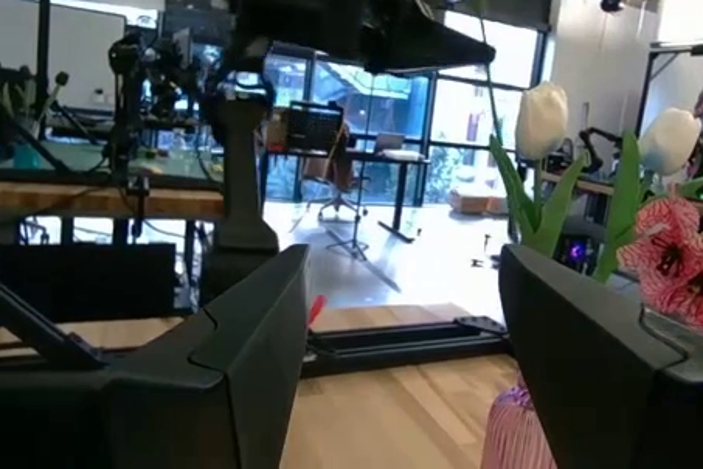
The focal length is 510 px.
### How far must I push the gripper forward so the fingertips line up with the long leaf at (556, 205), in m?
Roughly 0.210 m ahead of the tips.

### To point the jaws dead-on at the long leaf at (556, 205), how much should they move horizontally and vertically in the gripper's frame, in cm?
You'd move 11.2 cm right and 7.4 cm down.

